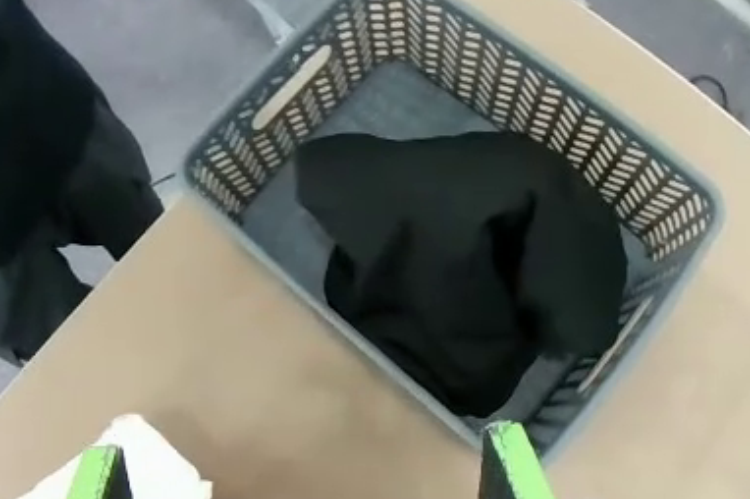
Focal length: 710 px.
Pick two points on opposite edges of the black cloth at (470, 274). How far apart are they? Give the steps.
Physical size ≈ 19.3 cm
Endpoints: (326, 277), (624, 272)
Size in the image = √((624 - 326)² + (277 - 272)²) = 298 px
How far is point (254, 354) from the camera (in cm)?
54.5
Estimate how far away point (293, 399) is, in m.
0.530
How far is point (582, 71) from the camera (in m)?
0.566
